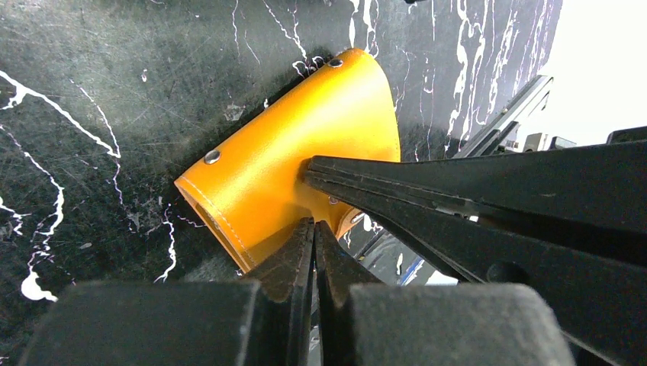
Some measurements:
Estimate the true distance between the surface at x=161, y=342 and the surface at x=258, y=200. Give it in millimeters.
Roughly 95 mm.
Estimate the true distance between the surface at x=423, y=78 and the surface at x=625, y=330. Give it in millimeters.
Roughly 213 mm.
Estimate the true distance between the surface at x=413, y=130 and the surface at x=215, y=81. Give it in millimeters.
Roughly 177 mm.
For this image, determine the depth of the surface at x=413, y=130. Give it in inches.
Roughly 10.2 in.
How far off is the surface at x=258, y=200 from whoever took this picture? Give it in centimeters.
Roughly 12.4 cm.
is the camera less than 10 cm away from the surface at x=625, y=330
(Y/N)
Y.
